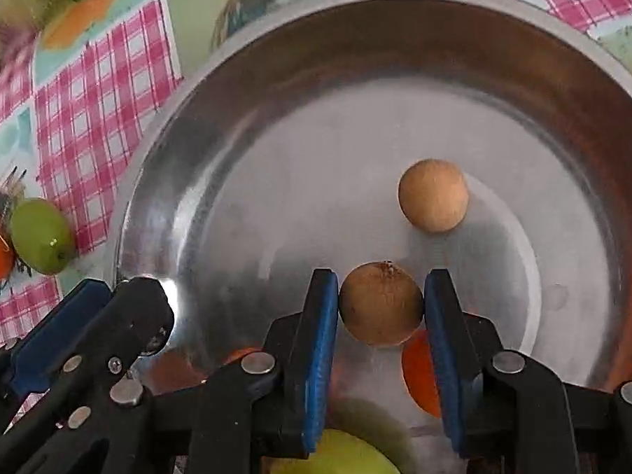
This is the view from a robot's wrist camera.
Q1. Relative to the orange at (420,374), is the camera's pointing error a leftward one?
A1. yes

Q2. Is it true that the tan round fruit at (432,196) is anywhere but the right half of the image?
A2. no

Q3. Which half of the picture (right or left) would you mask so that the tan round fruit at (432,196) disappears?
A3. right

